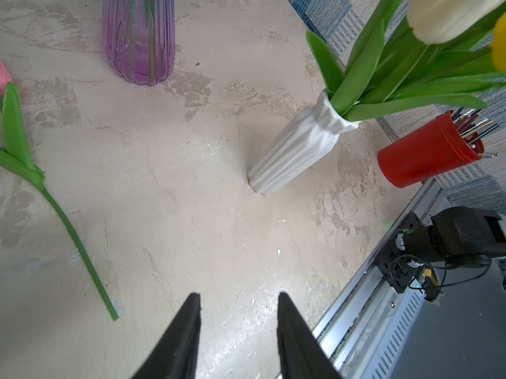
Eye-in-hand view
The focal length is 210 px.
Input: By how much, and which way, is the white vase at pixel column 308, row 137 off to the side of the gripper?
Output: Right 7.7 centimeters
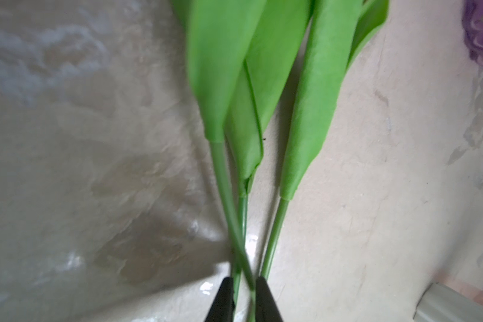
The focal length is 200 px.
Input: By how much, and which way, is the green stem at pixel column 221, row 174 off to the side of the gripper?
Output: Left 1.0 centimeters
